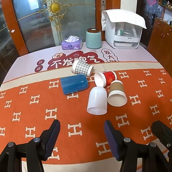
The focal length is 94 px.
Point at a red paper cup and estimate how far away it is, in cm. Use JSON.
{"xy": [105, 78], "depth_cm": 35.5}
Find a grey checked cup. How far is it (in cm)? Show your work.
Pixel: (82, 68)
Opposite edges: (72, 64), (91, 73)
Size in pixels = √((91 − 72)² + (73 − 64)²) = 21 px
True size ≈ 9.5 cm
Distance from the camera = focal length × true size / size in pixels = 94 × 9.5 / 21 = 42.5 cm
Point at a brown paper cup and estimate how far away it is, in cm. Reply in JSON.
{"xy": [117, 94], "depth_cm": 32.3}
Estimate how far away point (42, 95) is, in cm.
40.1
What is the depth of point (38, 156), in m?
0.06
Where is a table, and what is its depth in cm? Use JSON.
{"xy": [23, 116], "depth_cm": 34.5}
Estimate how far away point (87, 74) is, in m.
0.42
